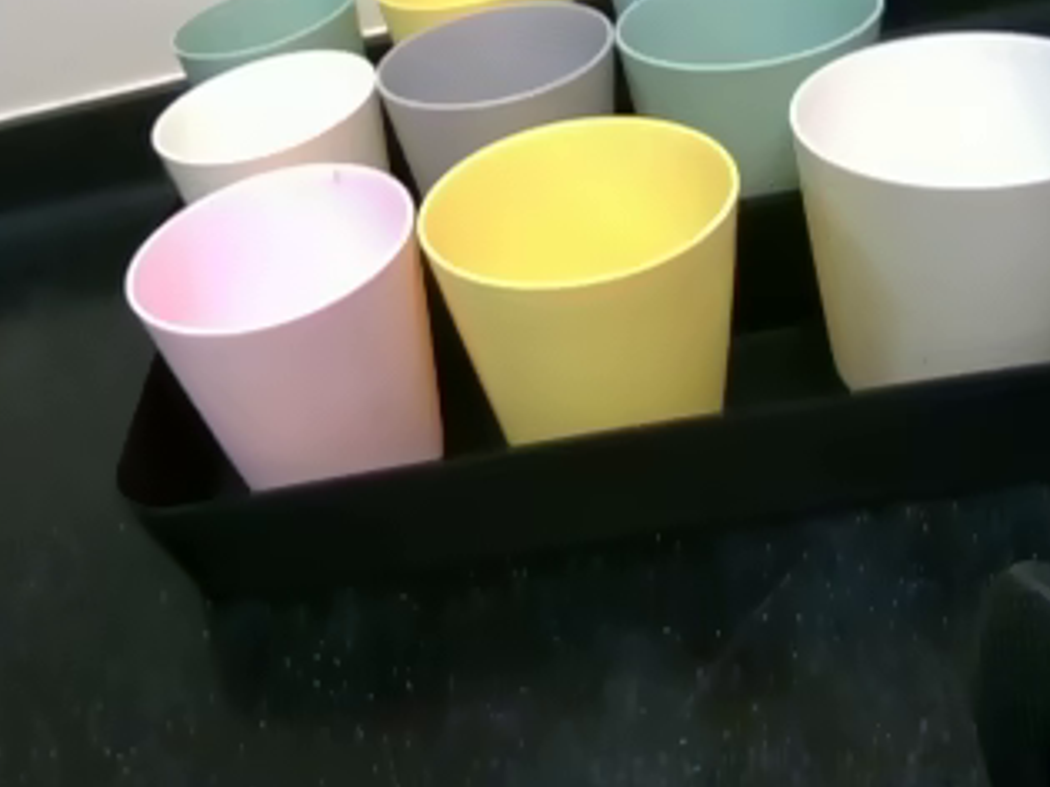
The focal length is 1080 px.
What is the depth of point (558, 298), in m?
0.237
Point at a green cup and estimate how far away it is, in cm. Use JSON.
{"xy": [741, 28], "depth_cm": 36.8}
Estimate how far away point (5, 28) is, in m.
0.492
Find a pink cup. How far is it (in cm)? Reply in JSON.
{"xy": [288, 325], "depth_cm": 24.4}
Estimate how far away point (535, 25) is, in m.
0.371
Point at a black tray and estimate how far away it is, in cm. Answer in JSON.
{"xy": [808, 448], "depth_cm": 25.3}
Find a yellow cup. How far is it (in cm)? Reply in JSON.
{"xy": [578, 225], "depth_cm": 30.1}
